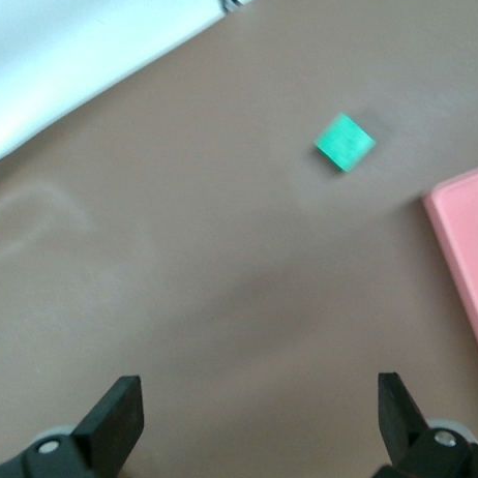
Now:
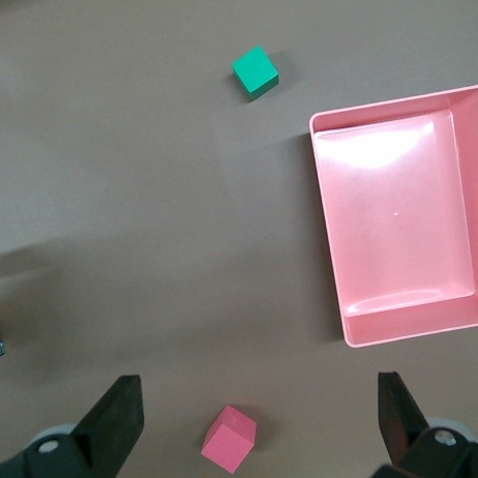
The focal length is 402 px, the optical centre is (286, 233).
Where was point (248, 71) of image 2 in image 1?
[336, 144]
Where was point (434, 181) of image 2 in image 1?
out of view
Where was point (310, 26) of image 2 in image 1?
[397, 70]
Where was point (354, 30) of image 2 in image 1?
[452, 61]
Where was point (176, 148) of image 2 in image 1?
[267, 246]
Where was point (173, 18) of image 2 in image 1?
[234, 101]
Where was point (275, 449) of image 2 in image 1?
out of view
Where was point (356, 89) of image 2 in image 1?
[469, 131]
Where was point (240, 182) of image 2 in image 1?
[348, 270]
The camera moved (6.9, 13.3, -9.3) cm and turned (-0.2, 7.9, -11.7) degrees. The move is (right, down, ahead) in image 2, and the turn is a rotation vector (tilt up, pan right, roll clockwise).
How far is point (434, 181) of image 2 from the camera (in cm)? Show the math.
Match in image 1: out of view, so can't triangulate
Depth by eye ≈ 62.4 cm
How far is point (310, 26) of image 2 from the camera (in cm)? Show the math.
Match in image 1: (397, 70)
Lens distortion: small
Corrected for the turn = (397, 70) rotated by (0.2, -7.9, 11.7) degrees = (369, 93)
Shift in y = 93 - 26 = 67 px
Pixels from centre = 93 - 233 = -140 px
Depth = (focal length · move down - pixels from centre · move ahead) / shift = (402 · 13.3 - (-140) · (-9.3)) / 67 = (5346.6 - 1302) / 67 = 4044.6 / 67 = 60.4 cm
